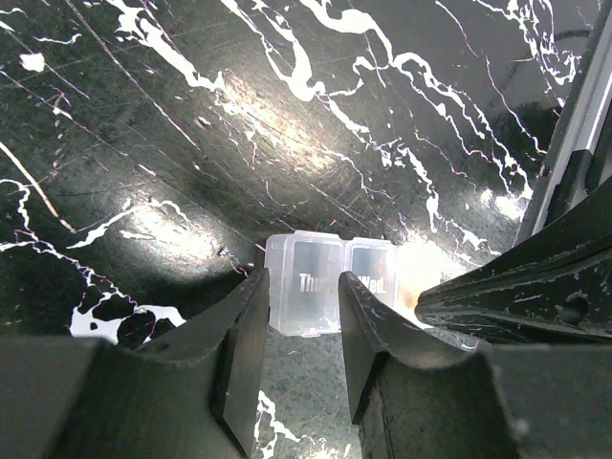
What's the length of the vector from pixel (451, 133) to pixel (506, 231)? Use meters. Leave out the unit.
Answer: 0.078
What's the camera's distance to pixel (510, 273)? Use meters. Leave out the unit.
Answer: 0.123
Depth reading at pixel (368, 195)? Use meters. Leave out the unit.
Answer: 0.188
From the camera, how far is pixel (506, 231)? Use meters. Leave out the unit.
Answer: 0.245
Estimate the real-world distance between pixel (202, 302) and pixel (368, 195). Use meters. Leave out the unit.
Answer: 0.095
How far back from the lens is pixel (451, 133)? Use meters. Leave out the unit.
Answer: 0.219
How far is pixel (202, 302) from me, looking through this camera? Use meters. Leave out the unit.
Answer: 0.147
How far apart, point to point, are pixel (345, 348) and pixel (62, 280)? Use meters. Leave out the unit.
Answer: 0.099
